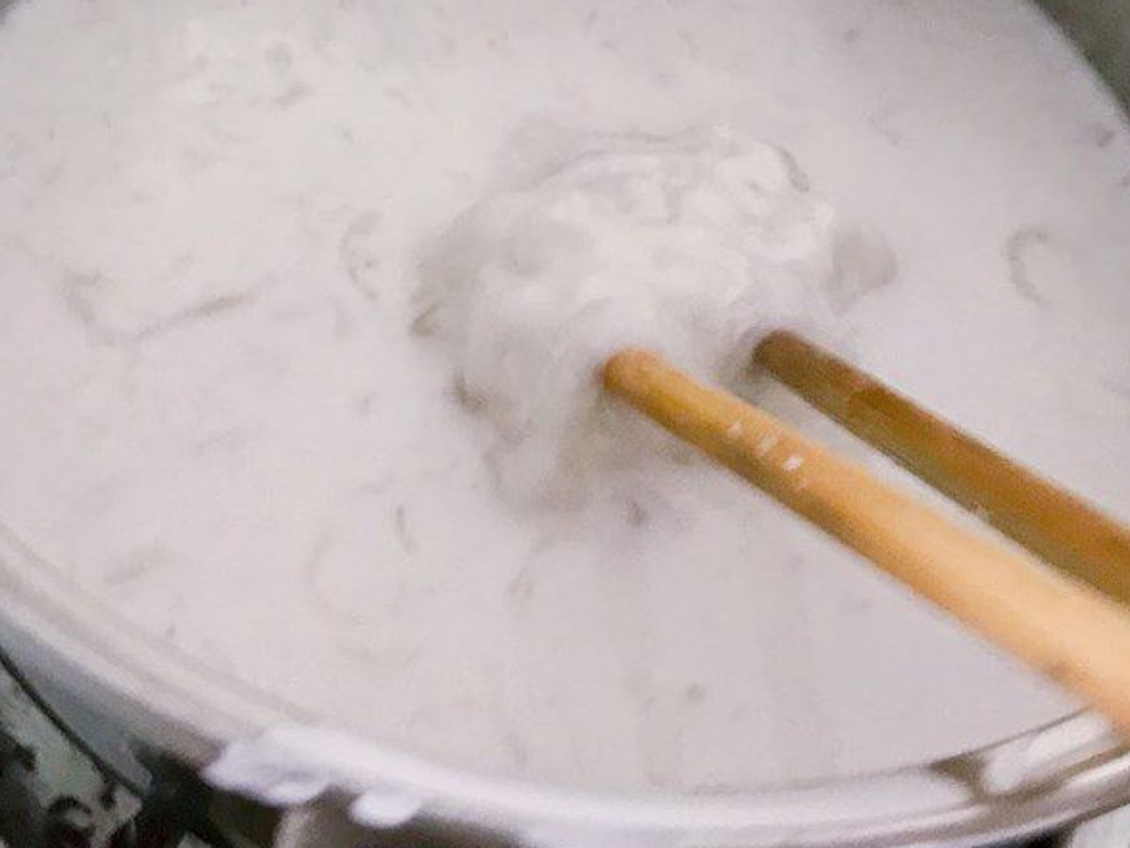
grip width for the lump of dough: 58 millimeters
depth at the lump of dough: 342 millimeters
